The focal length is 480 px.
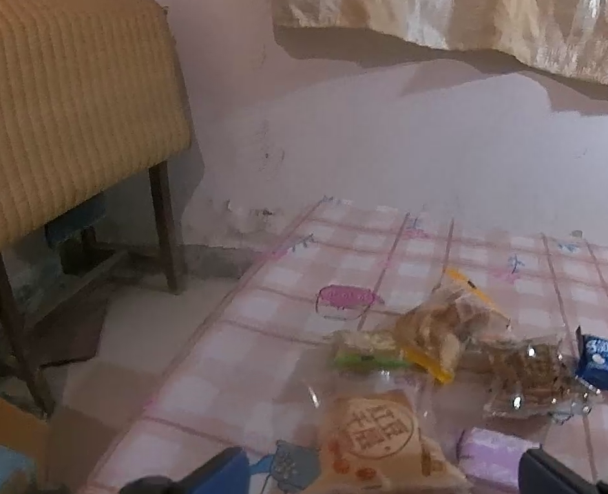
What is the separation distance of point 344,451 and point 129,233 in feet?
4.151

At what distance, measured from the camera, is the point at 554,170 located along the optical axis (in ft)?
3.350

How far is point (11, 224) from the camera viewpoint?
691 mm

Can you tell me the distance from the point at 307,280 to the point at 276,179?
763mm

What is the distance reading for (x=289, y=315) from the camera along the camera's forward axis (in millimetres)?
442

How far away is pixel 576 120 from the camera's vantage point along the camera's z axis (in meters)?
0.957

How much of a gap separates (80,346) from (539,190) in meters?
1.185

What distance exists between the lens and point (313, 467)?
280 mm

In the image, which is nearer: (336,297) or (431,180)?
(336,297)

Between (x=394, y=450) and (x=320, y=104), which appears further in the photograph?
(x=320, y=104)

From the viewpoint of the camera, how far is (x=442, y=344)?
36.1 cm

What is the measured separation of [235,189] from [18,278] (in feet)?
2.449

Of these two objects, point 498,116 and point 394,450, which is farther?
point 498,116

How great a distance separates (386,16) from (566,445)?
894 millimetres

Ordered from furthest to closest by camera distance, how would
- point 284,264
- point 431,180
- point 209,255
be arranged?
1. point 209,255
2. point 431,180
3. point 284,264

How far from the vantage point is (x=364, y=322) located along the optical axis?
430 millimetres

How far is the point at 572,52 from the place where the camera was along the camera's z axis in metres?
0.893

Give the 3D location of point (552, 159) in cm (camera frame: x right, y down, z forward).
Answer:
(56.5, -22.7, 101.1)

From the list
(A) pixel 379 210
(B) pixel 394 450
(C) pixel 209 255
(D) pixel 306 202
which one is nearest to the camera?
(B) pixel 394 450

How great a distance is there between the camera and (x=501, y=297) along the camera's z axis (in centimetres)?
46.6

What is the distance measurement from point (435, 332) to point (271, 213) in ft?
3.089

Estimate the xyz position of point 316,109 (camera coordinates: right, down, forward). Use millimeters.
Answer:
(21, -333, 1134)

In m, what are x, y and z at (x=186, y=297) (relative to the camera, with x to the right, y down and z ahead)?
(-0.324, 0.128, 1.293)
